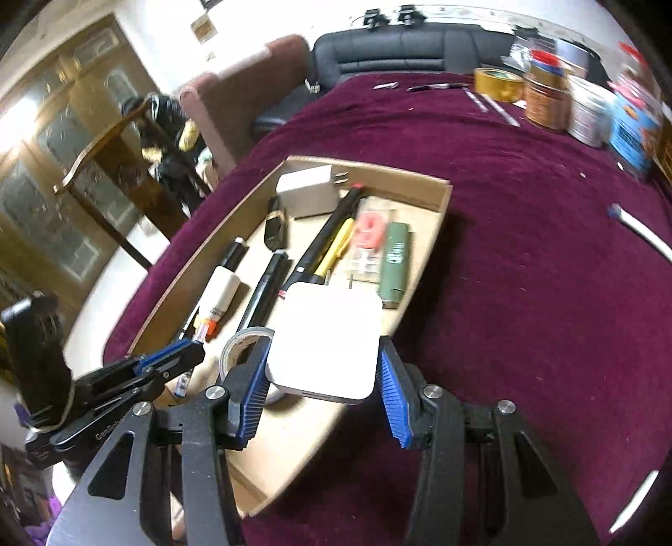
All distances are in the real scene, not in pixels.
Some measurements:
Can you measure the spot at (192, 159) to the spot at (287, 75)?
Approx. 0.817 meters
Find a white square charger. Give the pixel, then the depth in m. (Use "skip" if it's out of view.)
(325, 346), 0.104 meters
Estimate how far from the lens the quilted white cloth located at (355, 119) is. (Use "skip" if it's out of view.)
skip
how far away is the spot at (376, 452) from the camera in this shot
Approx. 0.138 meters
